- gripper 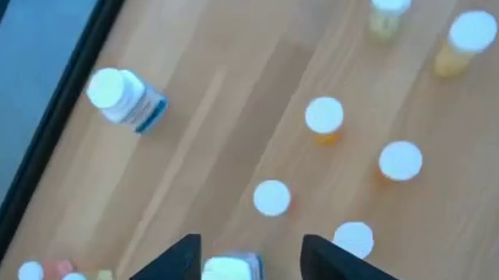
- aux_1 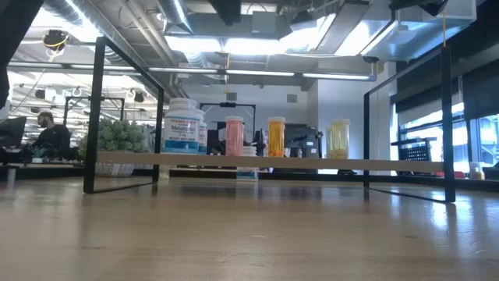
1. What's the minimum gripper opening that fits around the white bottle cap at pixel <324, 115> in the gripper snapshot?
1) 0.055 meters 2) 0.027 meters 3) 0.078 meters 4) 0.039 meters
2
